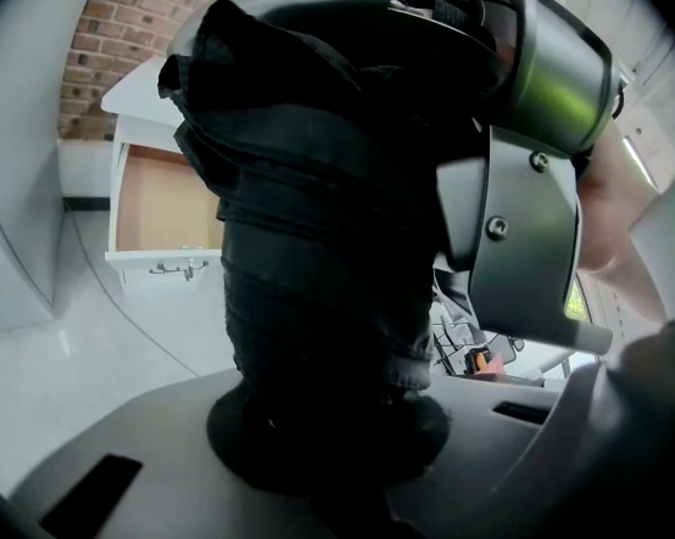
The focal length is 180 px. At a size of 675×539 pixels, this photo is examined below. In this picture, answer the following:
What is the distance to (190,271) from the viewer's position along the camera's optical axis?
0.295m

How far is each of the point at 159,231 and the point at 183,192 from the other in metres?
0.129

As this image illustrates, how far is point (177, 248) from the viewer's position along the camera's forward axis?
0.355 m

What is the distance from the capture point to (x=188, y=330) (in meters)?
0.609

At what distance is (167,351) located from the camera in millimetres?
508

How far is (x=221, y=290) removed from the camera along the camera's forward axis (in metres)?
0.810

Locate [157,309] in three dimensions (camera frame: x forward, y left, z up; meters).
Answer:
(0.543, 0.722, -0.170)

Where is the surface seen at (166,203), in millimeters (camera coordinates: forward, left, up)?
(333, 423, 164)

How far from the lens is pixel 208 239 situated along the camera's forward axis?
43.0cm

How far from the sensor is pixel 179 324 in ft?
1.939

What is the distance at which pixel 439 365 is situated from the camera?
7.106 feet

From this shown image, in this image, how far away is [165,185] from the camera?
0.328m

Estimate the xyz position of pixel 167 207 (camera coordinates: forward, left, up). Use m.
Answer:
(0.336, 0.420, 0.155)
